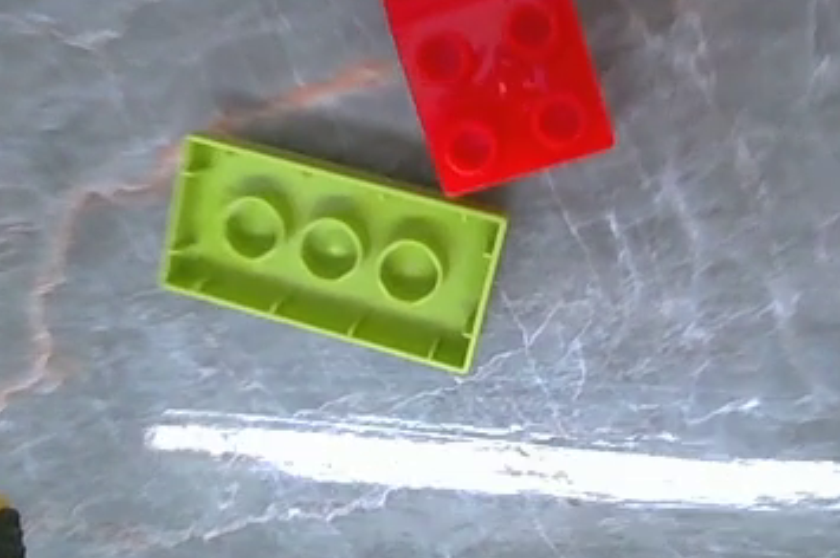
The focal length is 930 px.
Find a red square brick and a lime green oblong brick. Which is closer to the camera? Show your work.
Red square brick: pixel (495, 76), depth ≈ 16.0 cm
Lime green oblong brick: pixel (337, 249), depth ≈ 18.0 cm
Compare the depths: 16.0 < 18.0
Closer to the camera: red square brick
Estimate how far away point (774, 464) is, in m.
0.18
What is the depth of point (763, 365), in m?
0.18
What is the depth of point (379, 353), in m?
0.19
